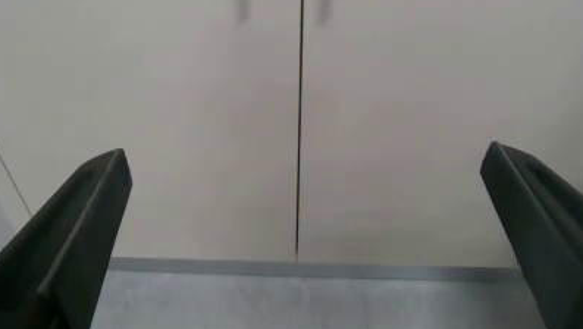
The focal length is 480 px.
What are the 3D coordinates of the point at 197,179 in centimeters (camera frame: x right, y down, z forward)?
(-13.3, 2.2, 67.0)

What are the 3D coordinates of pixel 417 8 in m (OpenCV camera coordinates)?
(0.125, -0.155, 0.487)

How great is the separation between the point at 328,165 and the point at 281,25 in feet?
0.690

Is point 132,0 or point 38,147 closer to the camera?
point 132,0

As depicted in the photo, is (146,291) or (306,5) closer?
(306,5)

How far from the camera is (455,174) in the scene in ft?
2.128

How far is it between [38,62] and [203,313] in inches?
21.11

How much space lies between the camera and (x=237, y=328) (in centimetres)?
86.0

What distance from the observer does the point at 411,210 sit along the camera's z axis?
0.704 m

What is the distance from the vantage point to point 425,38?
1.673 ft

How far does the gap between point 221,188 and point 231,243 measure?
0.129m

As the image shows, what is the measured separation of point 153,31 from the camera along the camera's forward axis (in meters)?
0.510

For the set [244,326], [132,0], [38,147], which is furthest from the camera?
[244,326]

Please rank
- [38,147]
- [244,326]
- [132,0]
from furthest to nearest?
1. [244,326]
2. [38,147]
3. [132,0]

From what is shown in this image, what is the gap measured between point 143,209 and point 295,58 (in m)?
0.348

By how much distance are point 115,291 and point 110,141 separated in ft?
1.359

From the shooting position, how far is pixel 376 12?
0.491 metres

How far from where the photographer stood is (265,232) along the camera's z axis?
2.466 feet

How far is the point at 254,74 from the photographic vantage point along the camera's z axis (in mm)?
546

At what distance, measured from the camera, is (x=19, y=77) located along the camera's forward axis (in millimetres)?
555

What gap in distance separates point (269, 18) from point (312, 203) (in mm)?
294

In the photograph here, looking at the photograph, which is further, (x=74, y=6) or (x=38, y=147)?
(x=38, y=147)

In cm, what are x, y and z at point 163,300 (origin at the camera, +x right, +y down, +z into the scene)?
(-24.5, 26.0, 90.0)
